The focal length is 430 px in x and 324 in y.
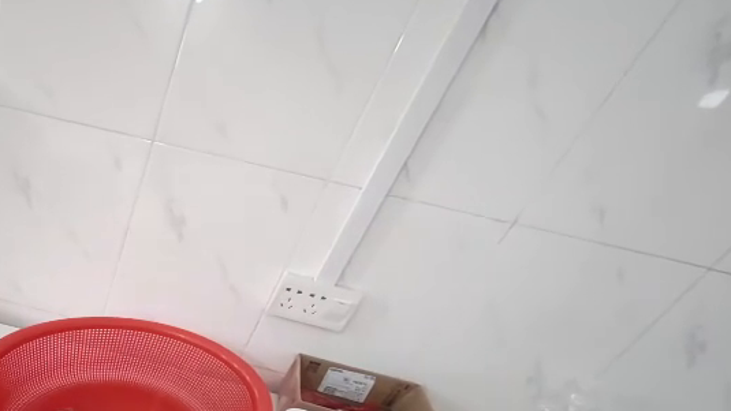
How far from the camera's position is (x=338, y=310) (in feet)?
2.077

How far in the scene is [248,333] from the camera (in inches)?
25.16

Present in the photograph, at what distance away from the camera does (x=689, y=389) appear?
2.533 feet

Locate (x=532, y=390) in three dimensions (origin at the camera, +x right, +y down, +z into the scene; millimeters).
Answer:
(259, 383, 733)

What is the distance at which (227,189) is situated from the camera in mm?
607

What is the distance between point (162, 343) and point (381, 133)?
46.5cm

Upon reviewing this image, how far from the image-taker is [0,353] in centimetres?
35.6

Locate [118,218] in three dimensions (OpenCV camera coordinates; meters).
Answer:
(-0.357, 0.010, 0.592)

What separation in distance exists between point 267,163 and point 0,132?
1.276ft

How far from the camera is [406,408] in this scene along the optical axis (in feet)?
2.220

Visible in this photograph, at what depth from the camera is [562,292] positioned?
0.713 m

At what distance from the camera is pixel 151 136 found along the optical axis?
58.1cm

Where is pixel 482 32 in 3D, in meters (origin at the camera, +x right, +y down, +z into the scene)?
(0.108, -0.238, 0.631)

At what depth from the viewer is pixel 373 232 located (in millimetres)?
640
